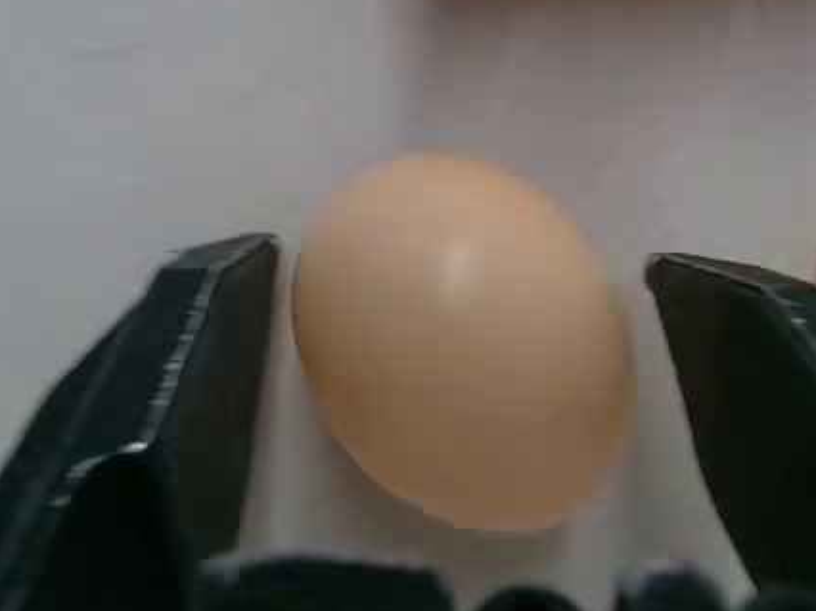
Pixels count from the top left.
The real width of the egg at pixel x=458, y=322 is roughly 3.7 centimetres.
In this image, the depth of the egg at pixel x=458, y=322 is roughly 8.1 centimetres.
